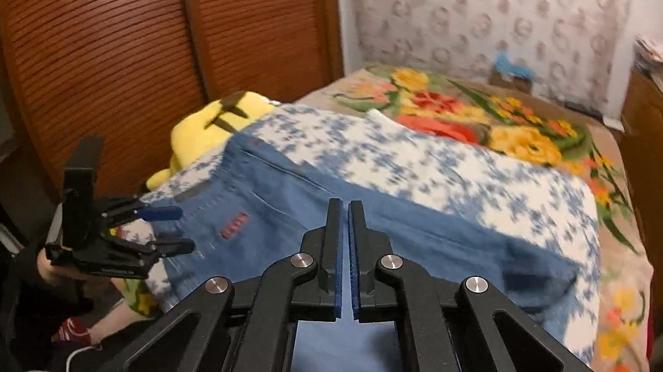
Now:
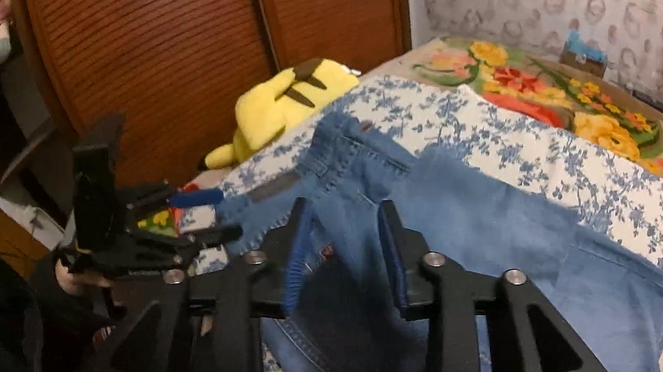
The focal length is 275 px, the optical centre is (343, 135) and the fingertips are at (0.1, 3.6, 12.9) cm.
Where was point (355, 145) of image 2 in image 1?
[249, 156]
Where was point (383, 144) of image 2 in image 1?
[272, 155]
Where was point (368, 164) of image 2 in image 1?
[256, 169]
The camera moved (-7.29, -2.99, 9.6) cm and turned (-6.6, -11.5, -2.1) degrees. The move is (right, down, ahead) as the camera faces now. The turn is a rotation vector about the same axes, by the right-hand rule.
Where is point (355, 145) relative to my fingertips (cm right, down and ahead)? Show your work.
Same point in image 1: (249, 156)
Lens distortion: too large to triangulate
Depth by eye ≈ 31.5 cm
Right of the camera = (x - centre x) * depth / focal length = (355 - 343) * 31.5 / 275 = 1.4 cm
Down from the camera = (y - centre y) * depth / focal length = (145 - 135) * 31.5 / 275 = 1.1 cm
From the fingertips = (right, down, depth) - fingertips = (1.4, 1.1, 31.5) - (0.1, 3.6, 12.9) = (1.3, -2.5, 18.6) cm
Between the fingers? no
